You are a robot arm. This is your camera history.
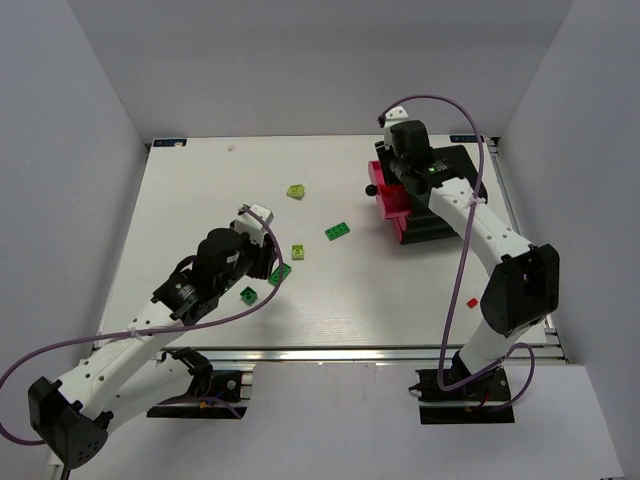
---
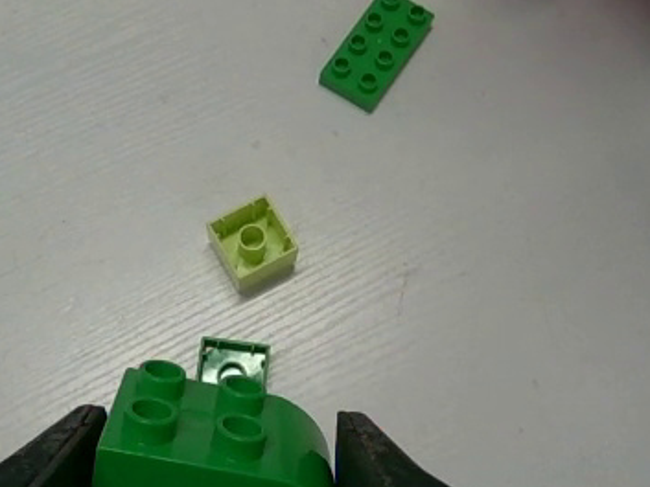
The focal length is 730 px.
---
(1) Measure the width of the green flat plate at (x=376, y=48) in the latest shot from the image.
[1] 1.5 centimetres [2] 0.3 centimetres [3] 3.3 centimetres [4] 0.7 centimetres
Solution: [3] 3.3 centimetres
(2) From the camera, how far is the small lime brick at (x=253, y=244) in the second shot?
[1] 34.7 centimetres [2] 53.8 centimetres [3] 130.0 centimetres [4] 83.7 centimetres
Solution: [1] 34.7 centimetres
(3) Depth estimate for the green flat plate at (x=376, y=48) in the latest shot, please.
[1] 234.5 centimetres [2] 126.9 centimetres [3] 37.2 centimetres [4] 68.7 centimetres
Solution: [3] 37.2 centimetres
